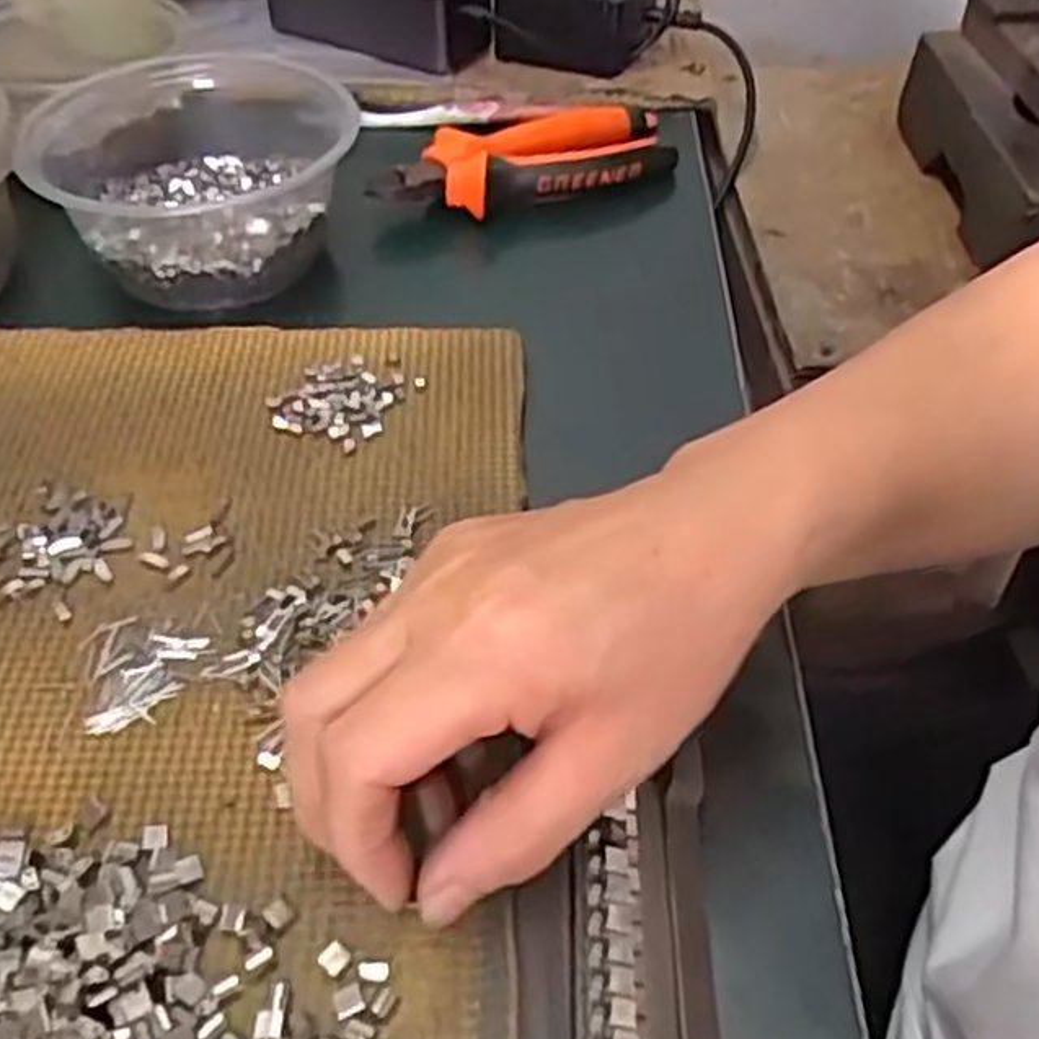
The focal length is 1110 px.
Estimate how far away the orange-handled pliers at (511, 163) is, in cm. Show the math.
Edges: (384, 193), (673, 149)
Physical size across the line of sight ≈ 14.2 cm
Apparent size = sqrt((673 - 384)^2 + (193 - 149)^2) = 292 px
Depth = focal length * physical size / apparent size = 1110 * 14.2 / 292 = 54.0 cm
